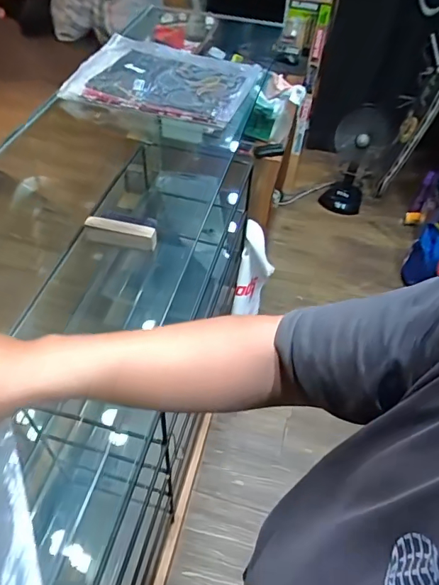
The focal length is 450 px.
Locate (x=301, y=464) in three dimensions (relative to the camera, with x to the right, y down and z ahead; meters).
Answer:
(0.311, 0.657, 1.685)

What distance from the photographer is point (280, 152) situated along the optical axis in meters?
1.656

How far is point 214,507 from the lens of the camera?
1578 millimetres

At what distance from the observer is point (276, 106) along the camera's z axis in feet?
5.177

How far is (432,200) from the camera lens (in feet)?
8.152

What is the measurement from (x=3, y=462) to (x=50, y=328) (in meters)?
1.612

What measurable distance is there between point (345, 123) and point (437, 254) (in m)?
0.988

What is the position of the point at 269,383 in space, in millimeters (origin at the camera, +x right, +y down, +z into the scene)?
(53, 95, 463)

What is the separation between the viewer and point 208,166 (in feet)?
5.182

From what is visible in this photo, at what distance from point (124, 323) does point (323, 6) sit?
1.784 m

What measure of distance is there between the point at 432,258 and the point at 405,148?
0.806 m

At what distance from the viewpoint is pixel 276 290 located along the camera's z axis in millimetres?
2291

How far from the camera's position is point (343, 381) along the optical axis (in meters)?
0.392

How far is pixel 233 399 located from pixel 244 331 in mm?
73

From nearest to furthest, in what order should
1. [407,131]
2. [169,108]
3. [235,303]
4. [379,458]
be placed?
[379,458] → [169,108] → [235,303] → [407,131]

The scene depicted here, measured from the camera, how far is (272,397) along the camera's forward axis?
0.473 meters

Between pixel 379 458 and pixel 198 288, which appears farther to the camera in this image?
pixel 198 288

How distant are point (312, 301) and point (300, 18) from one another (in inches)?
52.41

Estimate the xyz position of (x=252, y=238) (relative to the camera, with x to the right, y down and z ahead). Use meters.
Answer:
(0.114, -0.187, 1.576)

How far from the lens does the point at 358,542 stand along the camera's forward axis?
0.326m

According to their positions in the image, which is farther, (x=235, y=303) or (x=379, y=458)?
(x=235, y=303)

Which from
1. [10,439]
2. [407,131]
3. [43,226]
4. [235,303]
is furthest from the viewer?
[407,131]

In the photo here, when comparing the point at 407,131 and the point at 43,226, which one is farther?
the point at 407,131
